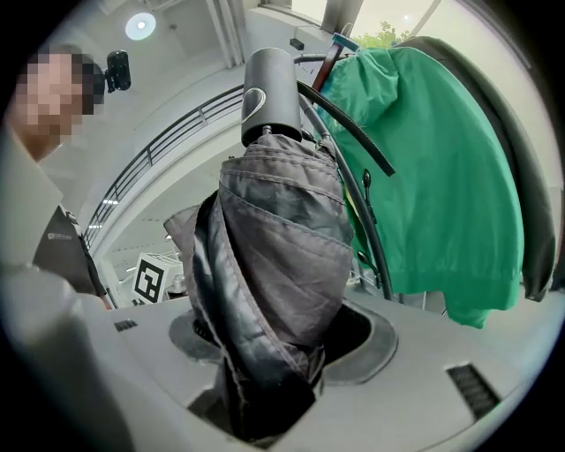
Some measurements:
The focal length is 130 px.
the point at 236,205/the point at 357,239 farther from lens = the point at 357,239
the point at 200,241/the point at 229,116 farther from lens = the point at 229,116
the umbrella at 282,256 range from camera = 7.1 cm
the point at 242,197 distance from viewpoint = 7.8 cm
camera depth of the point at 309,217 = 7.6 cm
the point at 318,305 depth value = 7.4 cm
